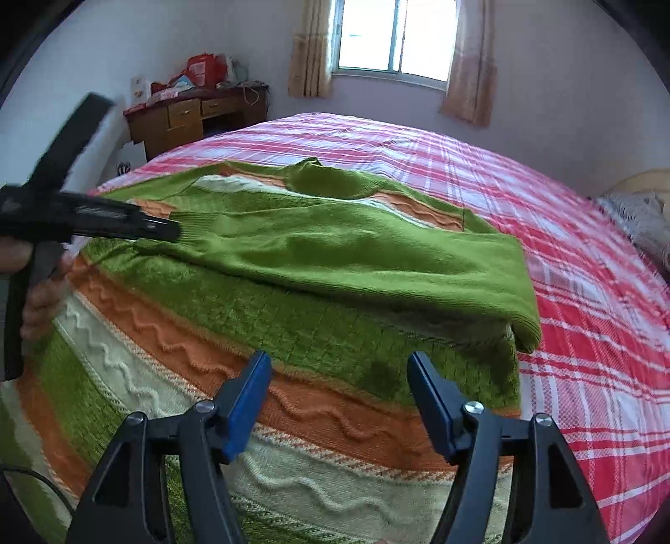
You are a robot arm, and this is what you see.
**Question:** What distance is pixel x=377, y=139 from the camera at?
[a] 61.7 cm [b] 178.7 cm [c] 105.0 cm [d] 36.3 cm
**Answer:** a

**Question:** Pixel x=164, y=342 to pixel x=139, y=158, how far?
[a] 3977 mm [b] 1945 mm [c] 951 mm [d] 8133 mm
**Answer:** b

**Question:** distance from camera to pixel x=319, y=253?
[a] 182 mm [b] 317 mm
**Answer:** a

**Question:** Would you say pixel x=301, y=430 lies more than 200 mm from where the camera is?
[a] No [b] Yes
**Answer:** a

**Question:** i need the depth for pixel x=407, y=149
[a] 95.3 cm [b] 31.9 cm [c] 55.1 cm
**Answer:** c

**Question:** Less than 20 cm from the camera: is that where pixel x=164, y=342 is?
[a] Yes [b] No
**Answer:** a

